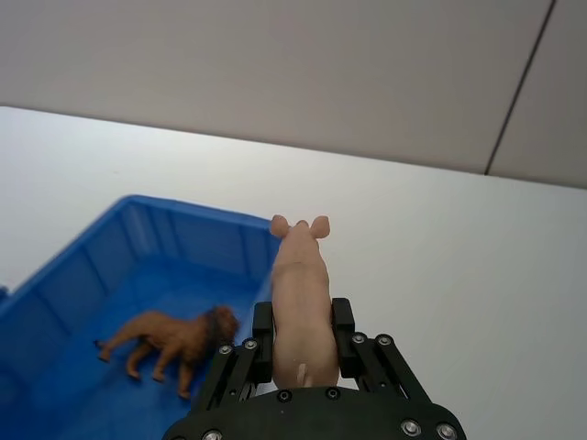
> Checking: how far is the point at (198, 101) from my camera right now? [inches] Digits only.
22.2
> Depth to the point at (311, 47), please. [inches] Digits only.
18.3
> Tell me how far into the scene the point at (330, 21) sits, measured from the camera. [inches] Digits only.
17.3
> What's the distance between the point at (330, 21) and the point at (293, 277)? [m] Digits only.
0.385
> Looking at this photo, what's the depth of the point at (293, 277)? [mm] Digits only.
169
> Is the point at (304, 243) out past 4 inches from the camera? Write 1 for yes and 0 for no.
1
